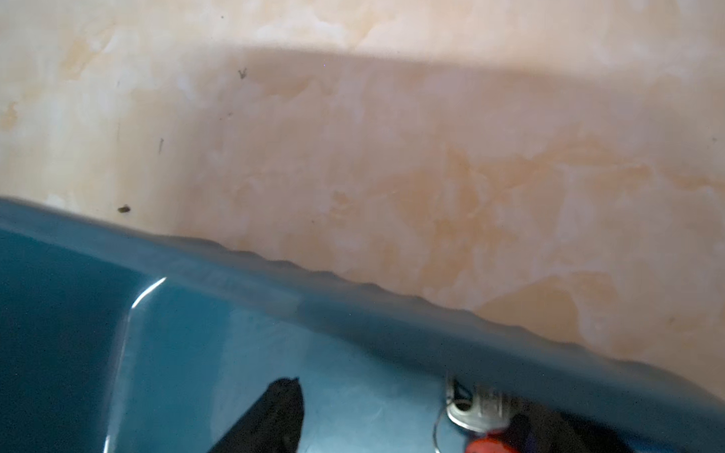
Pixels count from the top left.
[request] From the camera's point of view, is the spot at (316, 210) or the spot at (139, 426) farther away?
[reply] spot at (139, 426)
[request] depth from camera for the spot at (439, 149)
Use cm. Leave out the unit.
[reply] 11.4
[request] Next, the distance between the spot at (439, 149) and the spot at (602, 42). Use cm. Leave out the unit.
[reply] 6.0
[request] So how far is the spot at (139, 426) from the spot at (423, 131) in cm? Leave out the unit.
[reply] 16.3
[request] What depth would a depth sensor at the camera report for the spot at (423, 131) in cm? Leave out the unit.
[reply] 11.6
[request] How far away does the spot at (654, 328) sit from the point where this was shot in cm? Leave out the unit.
[reply] 8.9
[request] In this image, is the spot at (399, 286) over 6 centimeters away from the camera?
[reply] yes
[request] Estimate how far from the lens the spot at (602, 42) is. Use cm. Leave out the unit.
[reply] 9.4
